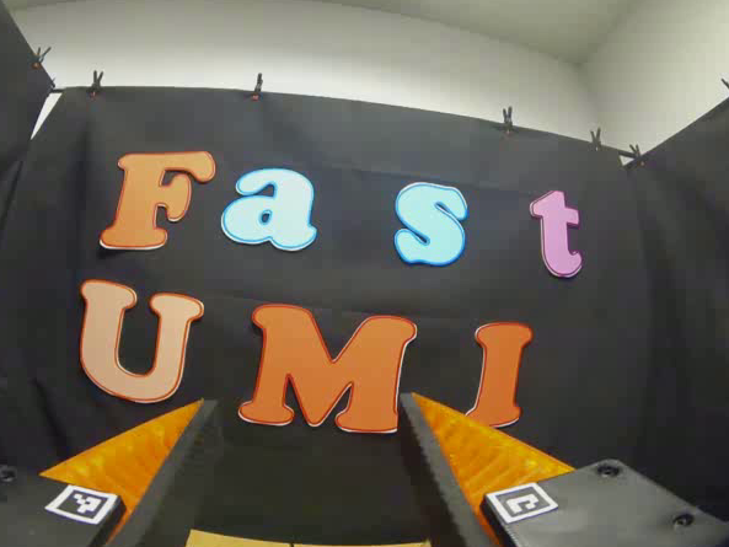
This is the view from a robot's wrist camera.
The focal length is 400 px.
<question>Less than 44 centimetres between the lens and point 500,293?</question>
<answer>nope</answer>
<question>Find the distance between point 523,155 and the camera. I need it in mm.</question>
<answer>985 millimetres</answer>
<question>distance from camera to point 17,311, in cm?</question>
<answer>66.1 centimetres</answer>
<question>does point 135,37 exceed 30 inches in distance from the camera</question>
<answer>yep</answer>
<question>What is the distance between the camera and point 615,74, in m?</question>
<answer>1.827 metres</answer>
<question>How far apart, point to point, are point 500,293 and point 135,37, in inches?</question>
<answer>95.0 inches</answer>
